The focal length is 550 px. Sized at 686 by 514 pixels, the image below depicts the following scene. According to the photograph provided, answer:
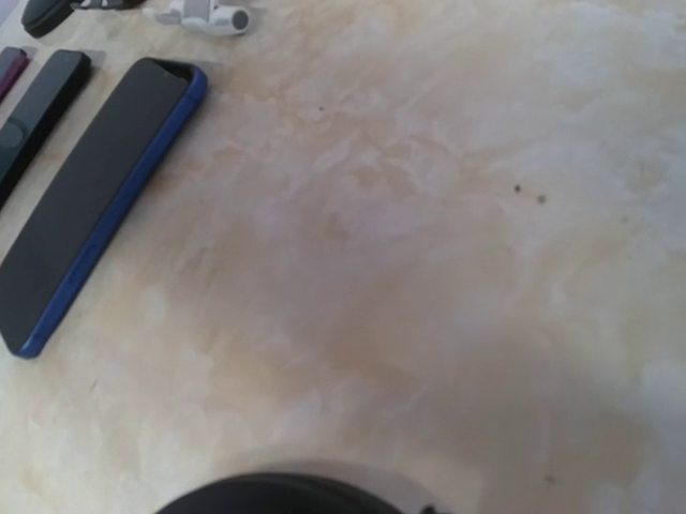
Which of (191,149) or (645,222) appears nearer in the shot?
(645,222)

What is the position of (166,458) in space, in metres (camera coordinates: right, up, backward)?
(-0.051, -0.060, -0.154)

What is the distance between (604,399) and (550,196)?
5.1cm

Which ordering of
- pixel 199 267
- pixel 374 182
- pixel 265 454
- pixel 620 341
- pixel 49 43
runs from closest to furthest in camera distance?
pixel 620 341, pixel 265 454, pixel 374 182, pixel 199 267, pixel 49 43

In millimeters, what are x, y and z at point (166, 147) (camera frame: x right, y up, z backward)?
(-71, 46, -219)

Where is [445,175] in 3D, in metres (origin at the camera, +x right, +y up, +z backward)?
(0.029, 0.023, -0.148)

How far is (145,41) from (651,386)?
0.981 feet

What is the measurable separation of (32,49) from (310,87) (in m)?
0.361

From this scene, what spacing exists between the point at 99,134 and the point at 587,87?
0.212 metres

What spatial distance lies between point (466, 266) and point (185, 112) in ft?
0.467

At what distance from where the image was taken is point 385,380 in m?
0.131

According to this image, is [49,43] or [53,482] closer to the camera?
[53,482]

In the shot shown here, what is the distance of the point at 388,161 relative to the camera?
0.160 metres

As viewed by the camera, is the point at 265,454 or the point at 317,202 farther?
the point at 317,202

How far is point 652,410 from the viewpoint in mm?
98

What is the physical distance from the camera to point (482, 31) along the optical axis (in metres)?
0.164

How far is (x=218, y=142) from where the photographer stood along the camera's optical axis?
0.208 metres

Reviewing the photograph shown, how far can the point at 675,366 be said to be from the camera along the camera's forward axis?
0.099 meters

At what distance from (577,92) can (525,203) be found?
0.119ft

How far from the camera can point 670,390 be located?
98mm

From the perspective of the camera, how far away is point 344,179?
0.544 ft

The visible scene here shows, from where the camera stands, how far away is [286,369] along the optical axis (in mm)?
146

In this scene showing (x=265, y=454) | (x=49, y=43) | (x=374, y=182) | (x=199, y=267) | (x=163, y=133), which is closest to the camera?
(x=265, y=454)
